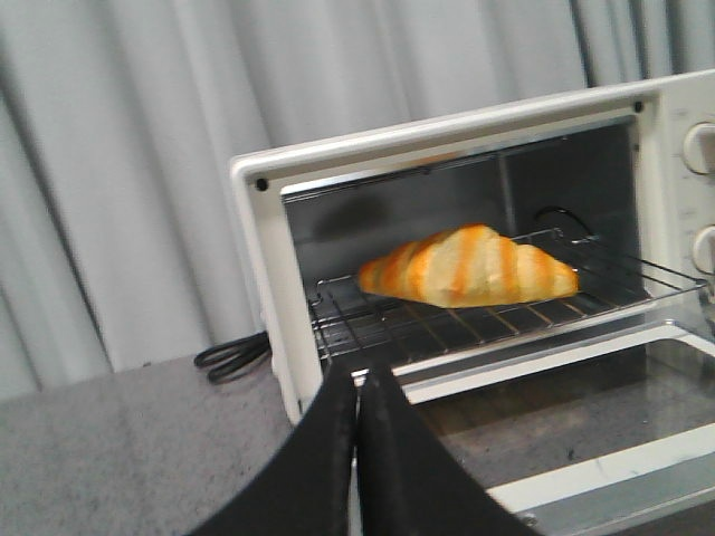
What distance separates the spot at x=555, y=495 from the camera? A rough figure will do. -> around 260 mm
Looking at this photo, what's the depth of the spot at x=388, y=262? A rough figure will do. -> around 414 mm
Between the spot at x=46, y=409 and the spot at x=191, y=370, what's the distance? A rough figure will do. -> around 148 mm
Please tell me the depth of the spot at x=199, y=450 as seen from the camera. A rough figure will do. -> around 430 mm
